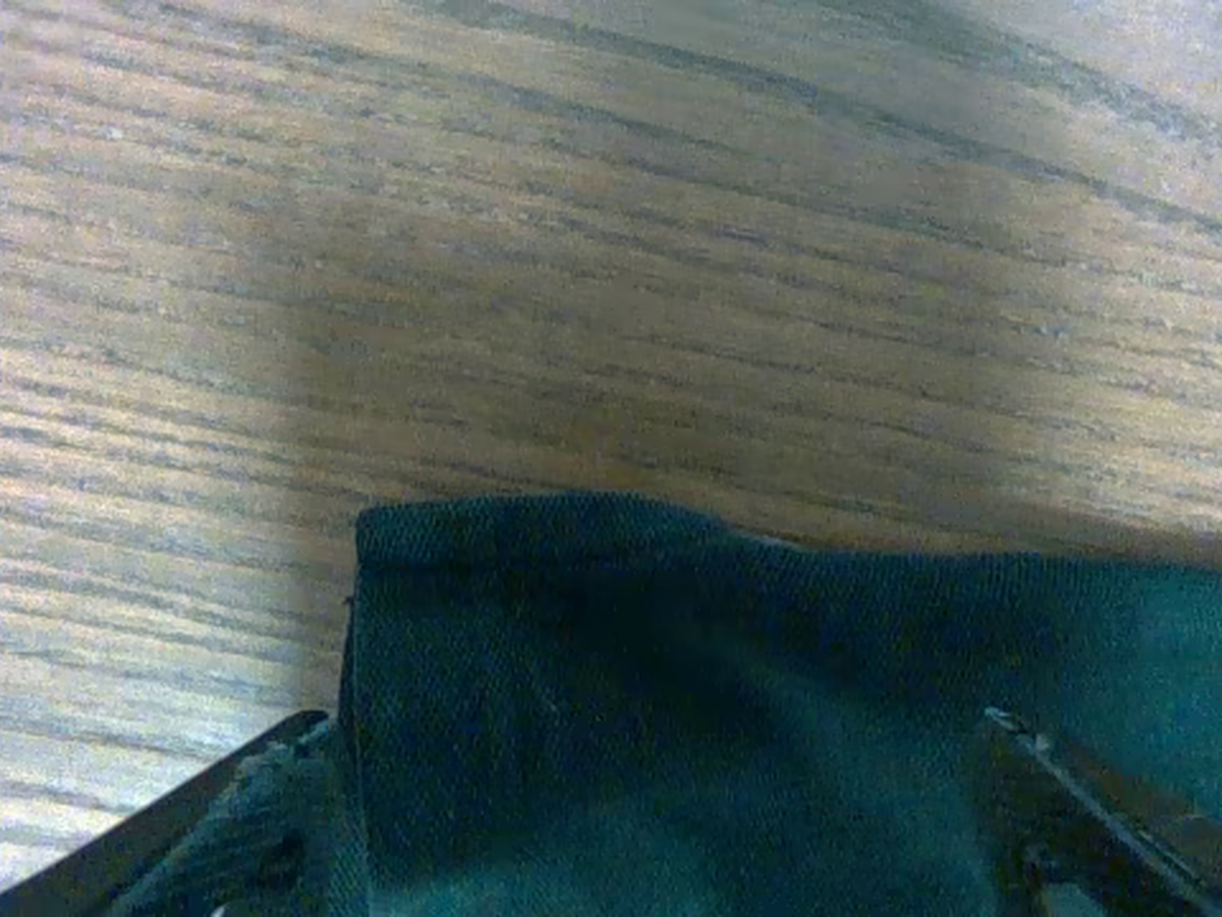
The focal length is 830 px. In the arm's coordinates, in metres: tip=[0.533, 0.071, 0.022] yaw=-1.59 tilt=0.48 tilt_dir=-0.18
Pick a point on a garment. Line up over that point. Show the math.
Garment: at (663, 701)
Going straight down, the gripper lands at: (639, 698)
Error right in the picture ≈ 0.003 m
Error up in the picture ≈ -0.001 m
Picture right, in the arm's axes = (cos(yaw), sin(yaw)) = (cos(-1.59), sin(-1.59)) = (-0.019, -1.000)
Picture up, in the arm's axes = (-sin(yaw), cos(yaw)) = (1.000, -0.019)
Move = error right × picture right + error up × picture up = 0.003 × (-0.019, -1.000) + (-0.001) × (1.000, -0.019) = (-0.001, -0.003) m
Target = tip + move = (0.533, 0.071) + (-0.001, -0.003) = (0.532, 0.068) m
Length of the move = √((-0.001)² + (-0.003)²) = 0.003 m
Lined up already (within 0.02 m)? 0.003 < 0.02, so yes
